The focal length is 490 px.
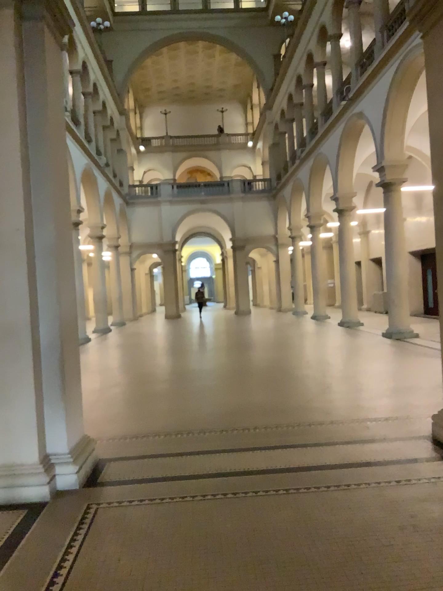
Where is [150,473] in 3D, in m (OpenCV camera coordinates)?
(-0.60, 1.57, 4.23)

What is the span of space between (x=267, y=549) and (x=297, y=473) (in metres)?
1.20

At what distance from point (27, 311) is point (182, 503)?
1.93 meters

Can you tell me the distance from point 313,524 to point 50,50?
14.0 feet

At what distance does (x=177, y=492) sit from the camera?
3.82 metres

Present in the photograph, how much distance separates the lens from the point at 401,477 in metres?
3.90

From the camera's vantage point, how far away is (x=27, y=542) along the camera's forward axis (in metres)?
3.15

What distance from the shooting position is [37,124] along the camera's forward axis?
13.3 ft

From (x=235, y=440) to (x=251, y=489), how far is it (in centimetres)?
119

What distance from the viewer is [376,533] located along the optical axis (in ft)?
10.1

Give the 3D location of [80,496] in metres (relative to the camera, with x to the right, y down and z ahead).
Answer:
(-1.08, 1.61, 3.83)

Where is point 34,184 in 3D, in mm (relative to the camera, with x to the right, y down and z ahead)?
(-1523, -855, 4051)

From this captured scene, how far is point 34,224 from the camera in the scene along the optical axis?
13.3 feet

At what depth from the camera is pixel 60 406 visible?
4.25 m

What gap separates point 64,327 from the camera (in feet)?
13.9

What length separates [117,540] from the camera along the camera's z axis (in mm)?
3137
